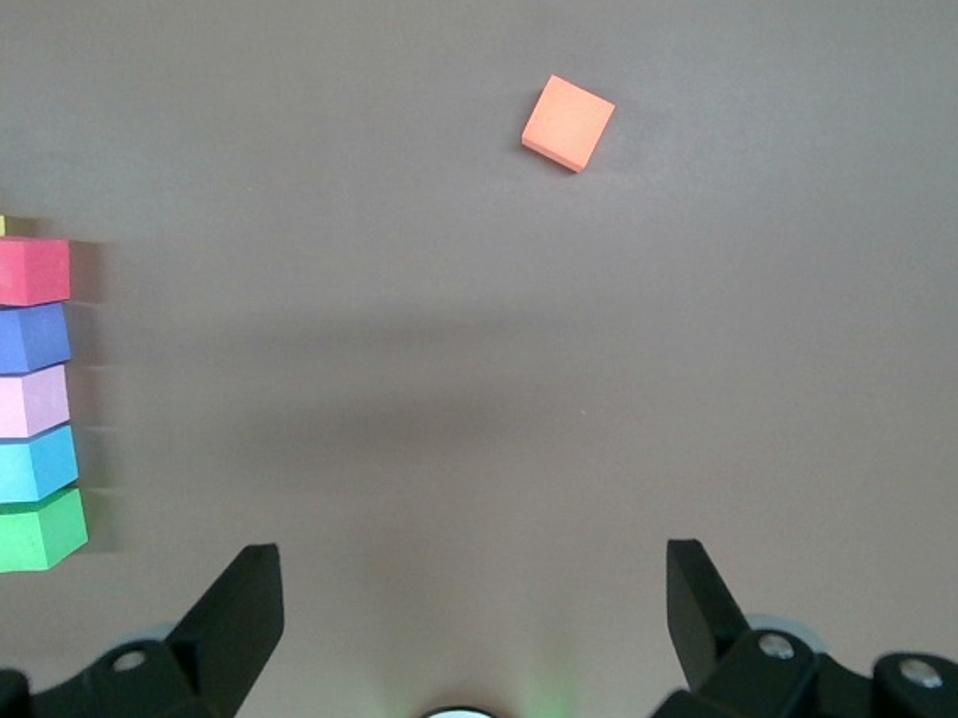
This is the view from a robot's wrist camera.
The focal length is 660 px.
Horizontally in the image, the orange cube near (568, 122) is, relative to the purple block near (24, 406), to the right.
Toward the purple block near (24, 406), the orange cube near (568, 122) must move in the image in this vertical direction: down.
